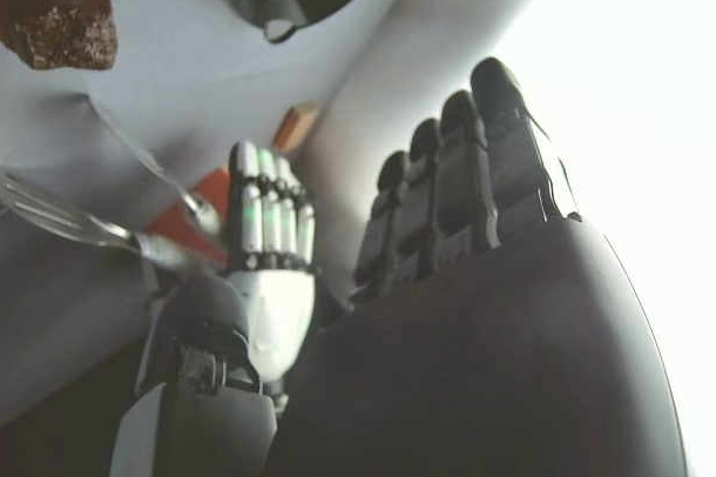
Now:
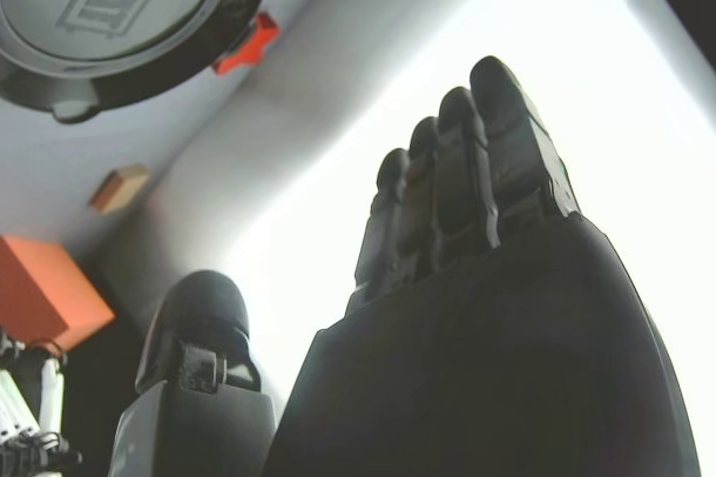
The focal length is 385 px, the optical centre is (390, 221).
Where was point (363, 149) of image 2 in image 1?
[522, 50]
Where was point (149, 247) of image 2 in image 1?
[316, 185]
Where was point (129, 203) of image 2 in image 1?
[302, 141]
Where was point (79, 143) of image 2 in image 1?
[270, 76]
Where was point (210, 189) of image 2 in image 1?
[367, 121]
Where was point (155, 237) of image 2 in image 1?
[321, 175]
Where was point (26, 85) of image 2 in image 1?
[246, 2]
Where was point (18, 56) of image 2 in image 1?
out of view
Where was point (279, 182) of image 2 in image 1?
[433, 103]
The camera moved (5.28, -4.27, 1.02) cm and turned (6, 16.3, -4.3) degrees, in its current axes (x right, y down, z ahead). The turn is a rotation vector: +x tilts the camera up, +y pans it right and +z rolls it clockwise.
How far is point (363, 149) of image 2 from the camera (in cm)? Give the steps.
Match in image 1: (522, 50)
Lens distortion: small
Without the rotation = (522, 50) rotated by (-6, -16.3, 4.3) degrees = (415, 110)
Disparity in x = 415 - 363 = 52 px
Pixels from centre = 415 - 390 = 25 px
Depth = (focal length · move right - pixels from centre · move ahead) / disparity = (385 · 5.28 - 25 · 1.02) / 52 = (2032.8 - 25.5) / 52 = 2007.3 / 52 = 38.6 cm
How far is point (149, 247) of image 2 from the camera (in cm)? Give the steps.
Match in image 1: (316, 185)
Lens distortion: small
Without the rotation = (316, 185) rotated by (-6, -16.3, 4.3) degrees = (195, 214)
Disparity in x = 195 - 149 = 46 px
Pixels from centre = 195 - 390 = -195 px
Depth = (focal length · move right - pixels from centre · move ahead) / disparity = (385 · 5.28 - (-195) · 1.02) / 46 = (2032.8 - (-198.9)) / 46 = 2231.7 / 46 = 48.5 cm
